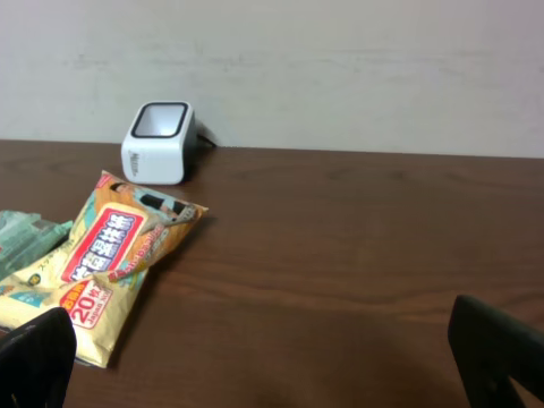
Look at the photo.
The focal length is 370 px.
<question>Give the lateral move that would center the gripper on the teal pack at pixel (24, 236). A rough figure will do.</question>
<answer>left 0.24 meters</answer>
<question>Give the lateral move that would center the gripper on the snack bag at pixel (133, 224). A rough figure will do.</question>
<answer>left 0.11 meters</answer>
<question>Depth estimate for the teal pack at pixel (24, 236), please. A rough figure will do.</question>
<answer>0.37 meters</answer>
<question>How far does the hand need to go straight ahead to be even with the snack bag at pixel (133, 224)? A rough figure will do.</question>
<answer>0.23 meters</answer>
